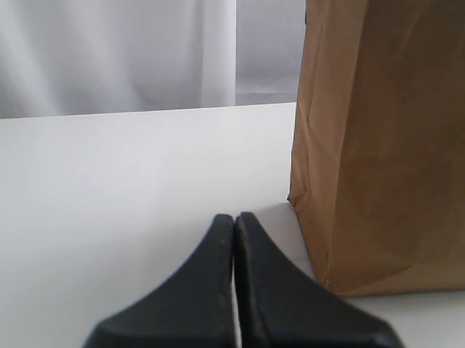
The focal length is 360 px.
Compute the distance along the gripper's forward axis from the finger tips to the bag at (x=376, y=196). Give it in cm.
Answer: 12.9
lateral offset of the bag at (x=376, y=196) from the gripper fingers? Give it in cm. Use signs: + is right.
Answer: 10.1
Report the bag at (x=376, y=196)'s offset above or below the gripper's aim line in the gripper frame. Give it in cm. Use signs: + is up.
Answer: -4.3
